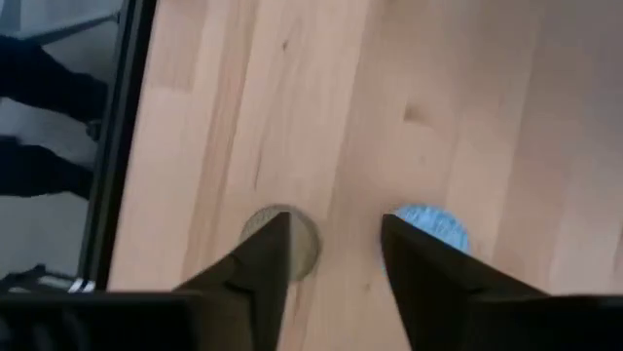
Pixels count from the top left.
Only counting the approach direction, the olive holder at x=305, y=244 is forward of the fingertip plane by 138 mm.
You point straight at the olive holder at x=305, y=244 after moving 16 mm left and 94 mm down.
